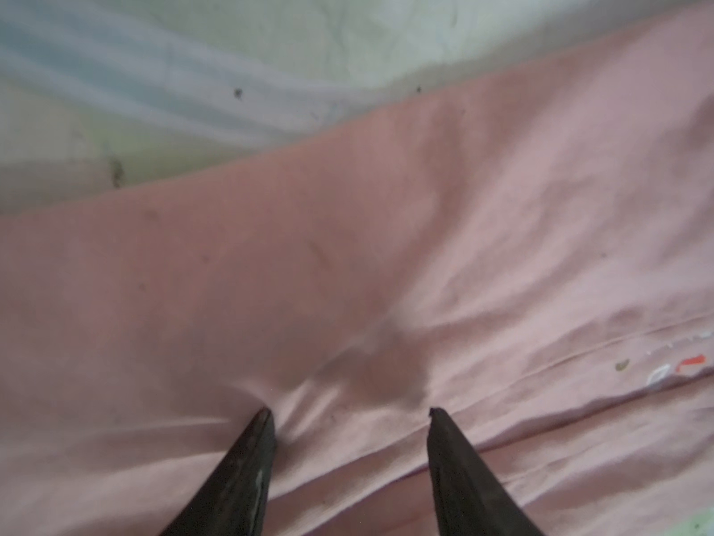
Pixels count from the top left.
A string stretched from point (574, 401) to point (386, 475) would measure 8.3 cm.
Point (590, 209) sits 8.7 cm from the camera.
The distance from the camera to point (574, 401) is 12.7 cm.
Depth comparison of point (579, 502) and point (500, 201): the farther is point (579, 502).
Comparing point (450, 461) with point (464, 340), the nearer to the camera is point (450, 461).
